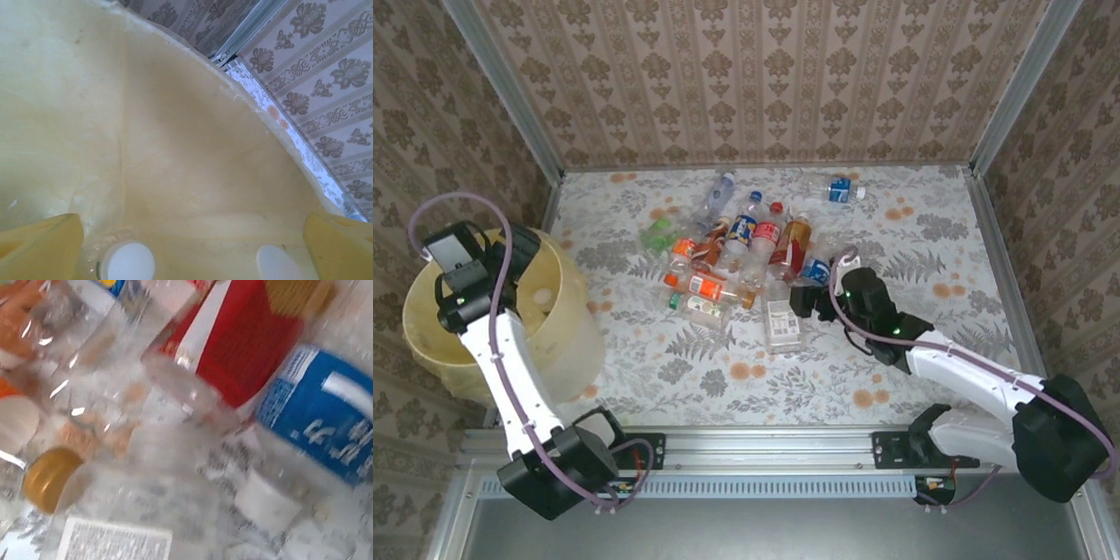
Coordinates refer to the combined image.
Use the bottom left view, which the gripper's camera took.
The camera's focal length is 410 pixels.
Query: What's the distance to the blue-labelled bottle near (332, 415) from the camera position?
(A) 7.0 inches
(B) 4.3 inches
Result: A
Query: How far is it, along the gripper's heading, from the fingertips to the red-labelled bottle near (229, 332)?
(A) 13.0 inches
(B) 8.2 inches
(C) 5.2 inches
(D) 20.4 inches
Result: C
Query: Relative to the gripper, how far over to the left or right is the red-labelled bottle near (229, 332)?
(A) left: 0.9 inches
(B) right: 0.9 inches
Result: B
Query: For the next grasp on the blue-labelled bottle near (332, 415), shift left or shift right?
(A) left
(B) right
Result: B
